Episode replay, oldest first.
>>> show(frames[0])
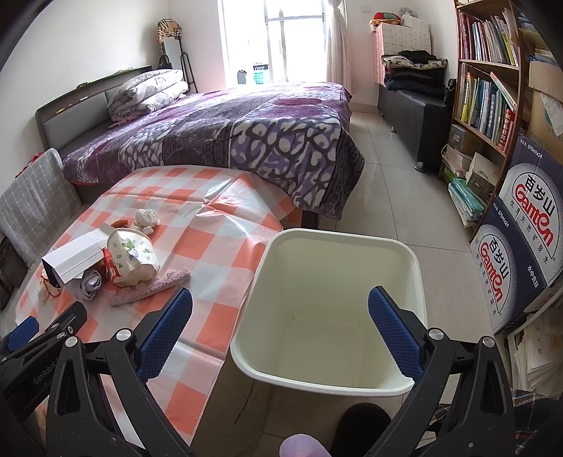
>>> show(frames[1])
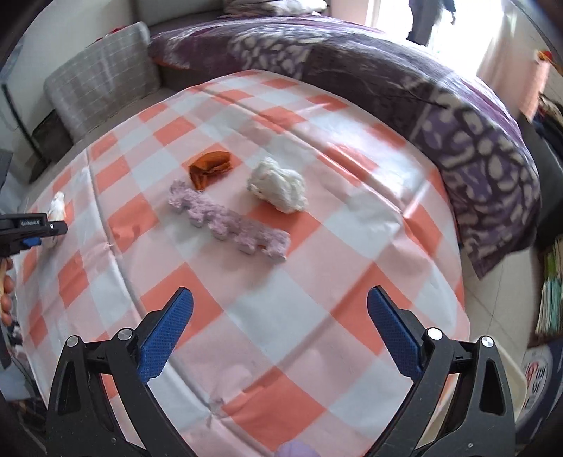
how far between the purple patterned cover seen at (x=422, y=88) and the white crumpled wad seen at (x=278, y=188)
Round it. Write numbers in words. Thirty-three centimetres.
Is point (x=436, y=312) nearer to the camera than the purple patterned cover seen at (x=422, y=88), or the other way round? Point (x=436, y=312).
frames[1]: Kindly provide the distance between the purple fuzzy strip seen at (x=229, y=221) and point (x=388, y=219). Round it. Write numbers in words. Fifteen centimetres.
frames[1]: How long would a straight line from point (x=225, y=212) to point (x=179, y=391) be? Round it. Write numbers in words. Sixteen centimetres.
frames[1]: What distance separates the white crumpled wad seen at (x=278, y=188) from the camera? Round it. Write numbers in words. Seventeen centimetres.
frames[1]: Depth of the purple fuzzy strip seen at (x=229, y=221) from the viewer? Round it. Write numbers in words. Eighteen centimetres.
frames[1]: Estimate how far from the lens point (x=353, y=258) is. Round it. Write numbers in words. Seventeen centimetres.
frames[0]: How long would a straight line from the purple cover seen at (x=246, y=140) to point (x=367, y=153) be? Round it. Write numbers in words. Ninety-two centimetres.
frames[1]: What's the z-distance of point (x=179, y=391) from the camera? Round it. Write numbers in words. Twelve centimetres.
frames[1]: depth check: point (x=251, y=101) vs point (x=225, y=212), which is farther Point (x=251, y=101).
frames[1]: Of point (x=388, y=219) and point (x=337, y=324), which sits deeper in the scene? Point (x=388, y=219).
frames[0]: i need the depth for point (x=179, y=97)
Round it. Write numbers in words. One hundred seventy-one centimetres.
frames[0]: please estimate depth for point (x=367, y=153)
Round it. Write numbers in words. One hundred eighteen centimetres.
